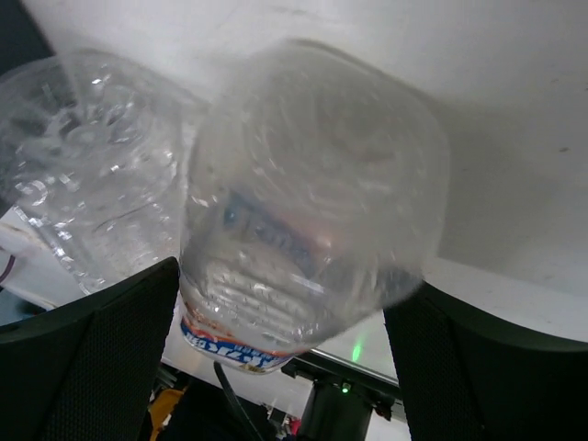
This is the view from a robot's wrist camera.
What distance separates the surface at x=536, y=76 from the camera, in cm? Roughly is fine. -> It's 9cm away.
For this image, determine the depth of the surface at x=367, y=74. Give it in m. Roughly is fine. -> The depth is 0.10m.
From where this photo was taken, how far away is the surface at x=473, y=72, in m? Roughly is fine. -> About 0.09m from the camera.
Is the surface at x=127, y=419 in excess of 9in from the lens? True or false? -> false
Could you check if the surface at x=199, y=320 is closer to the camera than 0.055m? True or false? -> false
